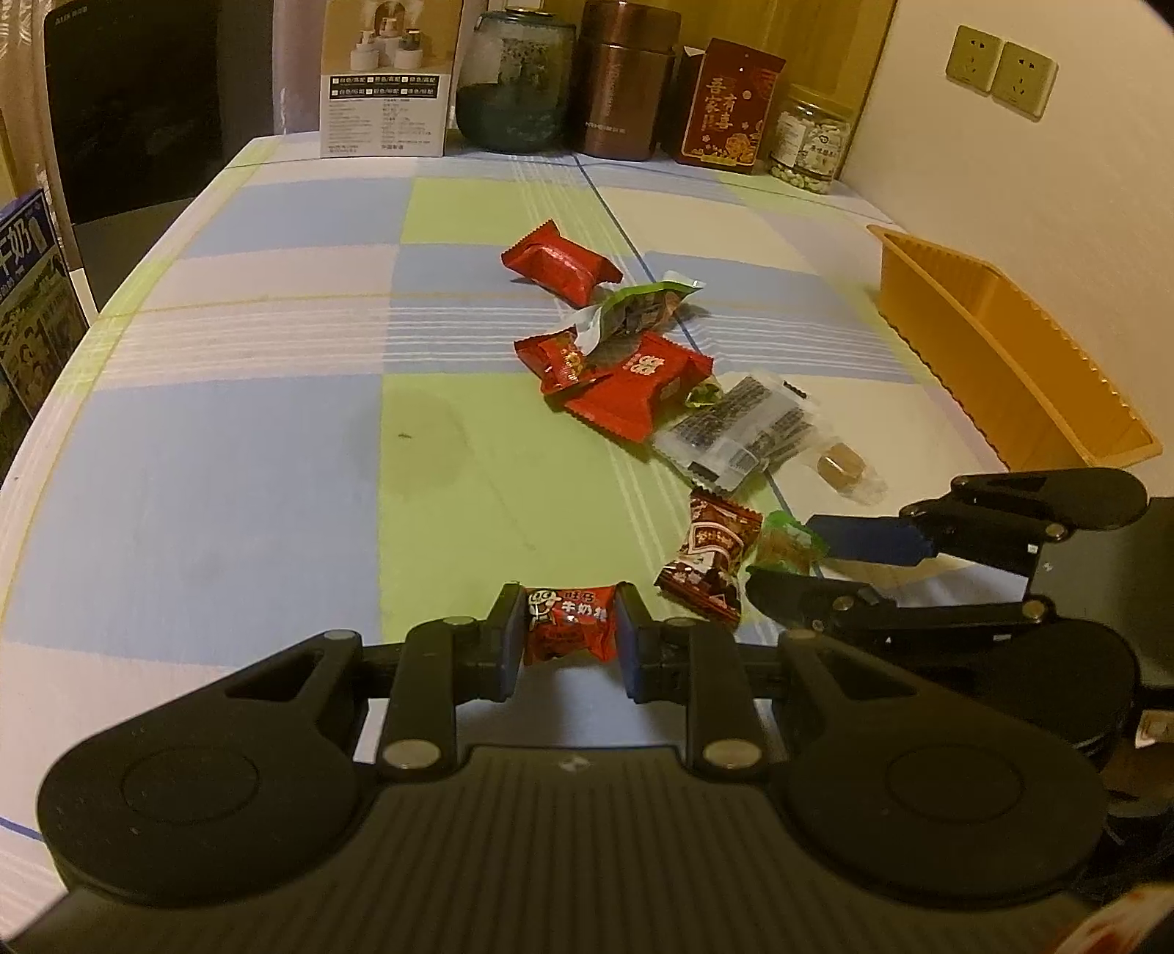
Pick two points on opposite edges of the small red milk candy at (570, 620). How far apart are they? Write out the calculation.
Real span ≈ 1.9 cm
Edge pixels: (570, 589), (571, 654)
Apparent span = sqrt((571 - 570)^2 + (654 - 589)^2) = 65 px
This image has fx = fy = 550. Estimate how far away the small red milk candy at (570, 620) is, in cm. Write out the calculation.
Depth = focal length * real span / apparent span = 550 * 1.9 / 65 = 16.1 cm
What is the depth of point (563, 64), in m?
0.467
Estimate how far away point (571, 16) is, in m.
0.482
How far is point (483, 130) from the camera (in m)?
0.503
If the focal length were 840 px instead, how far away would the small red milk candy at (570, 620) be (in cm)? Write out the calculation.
Depth = focal length * real span / apparent span = 840 * 1.9 / 65 = 24.6 cm
